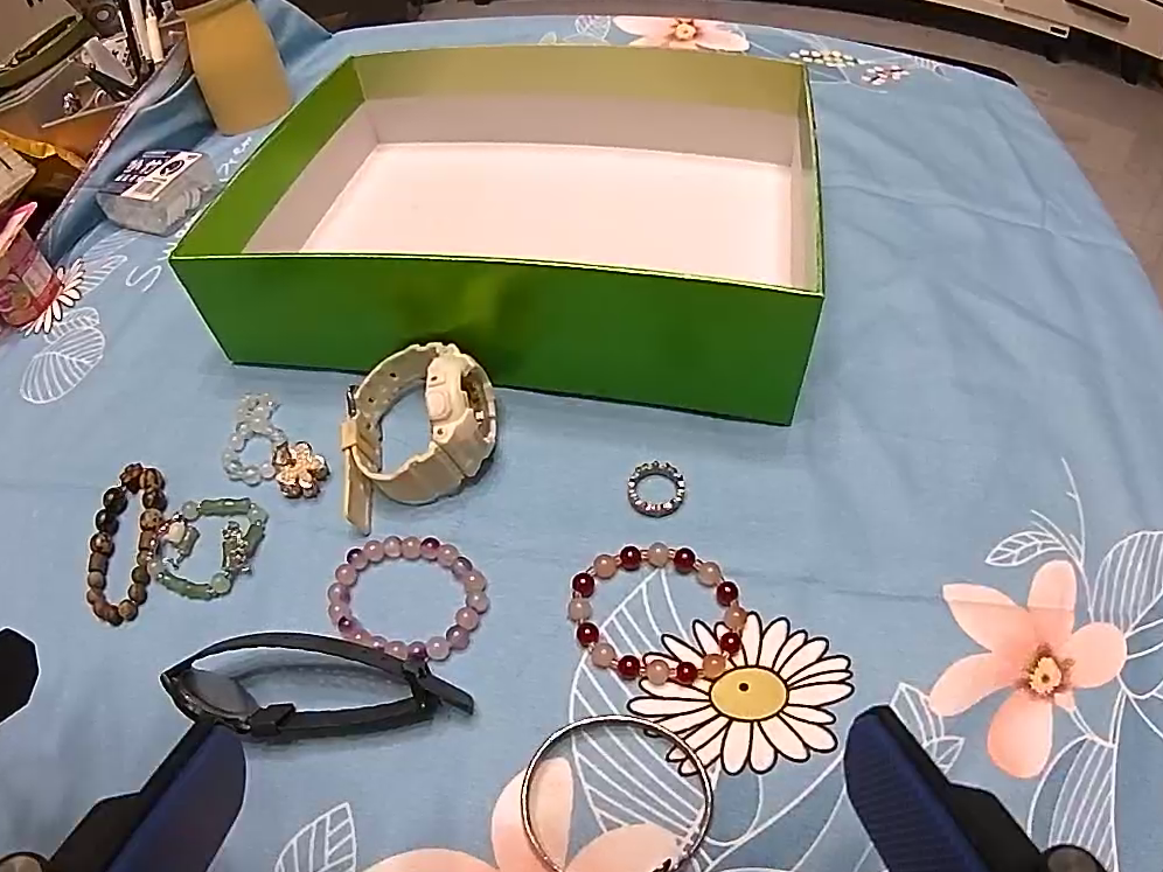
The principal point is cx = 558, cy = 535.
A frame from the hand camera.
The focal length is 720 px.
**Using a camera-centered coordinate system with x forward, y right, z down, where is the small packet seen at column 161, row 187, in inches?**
(15.7, -10.3, -8.6)

